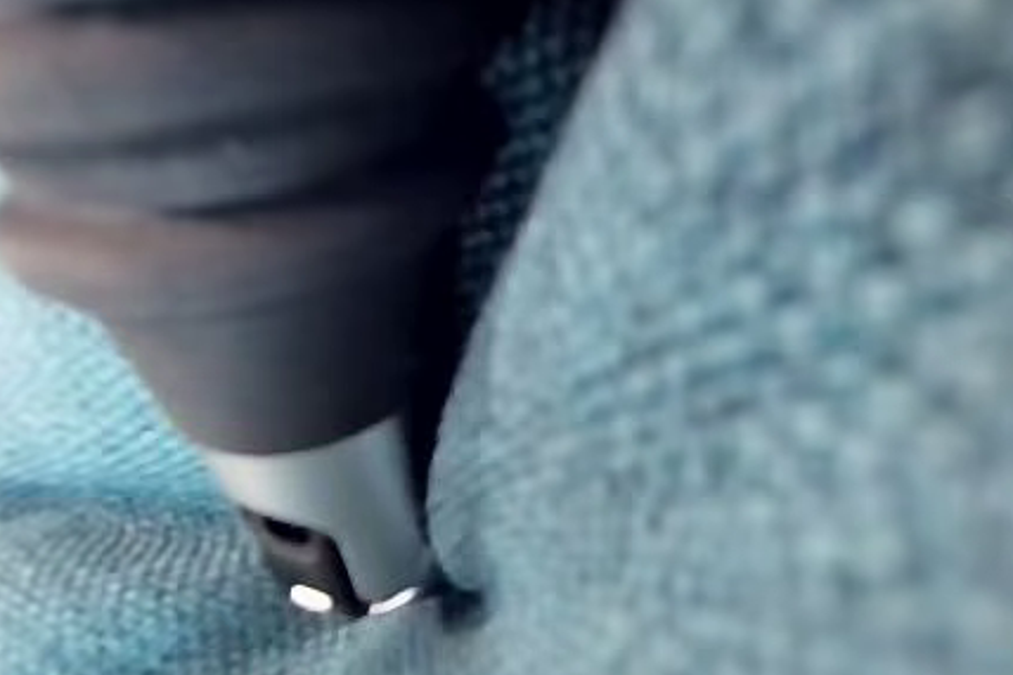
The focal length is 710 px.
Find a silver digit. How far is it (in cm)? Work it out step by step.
Location: (332, 534)
Endpoints: (260, 542), (415, 499)
Size in the image = sqrt((415 - 260)^2 + (542 - 499)^2) = 161 px
Actual size: about 1.9 cm
Depth = focal length * actual size / size in the image = 710 * 1.9 / 161 = 8.4 cm
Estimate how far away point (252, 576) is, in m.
0.092
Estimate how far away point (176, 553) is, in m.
0.095
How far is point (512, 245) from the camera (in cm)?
7.2
